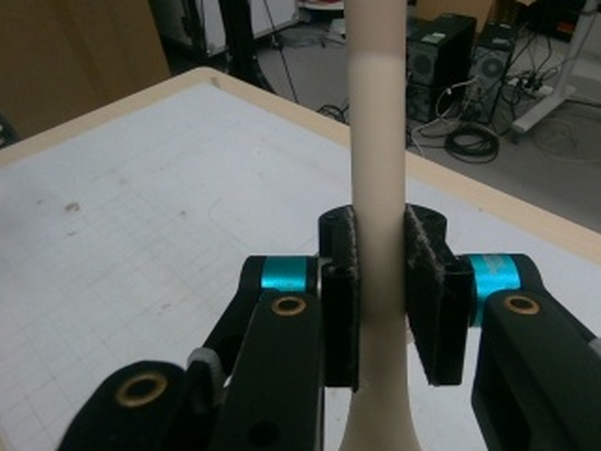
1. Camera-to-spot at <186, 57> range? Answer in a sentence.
In this image, the depth of the spot at <186, 57> is roughly 7.7 feet.
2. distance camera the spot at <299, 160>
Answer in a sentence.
Judging by eye, the spot at <299, 160> is 2.0 feet from the camera.
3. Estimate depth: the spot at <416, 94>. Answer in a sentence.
Judging by eye, the spot at <416, 94> is 5.8 feet from the camera.
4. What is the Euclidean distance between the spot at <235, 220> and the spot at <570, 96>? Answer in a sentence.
The spot at <235, 220> and the spot at <570, 96> are 6.6 feet apart.
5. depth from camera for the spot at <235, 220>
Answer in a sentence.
Judging by eye, the spot at <235, 220> is 1.7 feet from the camera.
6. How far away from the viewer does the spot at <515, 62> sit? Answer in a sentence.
The spot at <515, 62> appears at a camera distance of 6.9 feet.
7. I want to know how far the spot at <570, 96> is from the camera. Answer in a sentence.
Judging by eye, the spot at <570, 96> is 6.1 feet from the camera.
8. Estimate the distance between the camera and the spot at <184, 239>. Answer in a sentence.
The distance between the lens and the spot at <184, 239> is 1.7 feet.
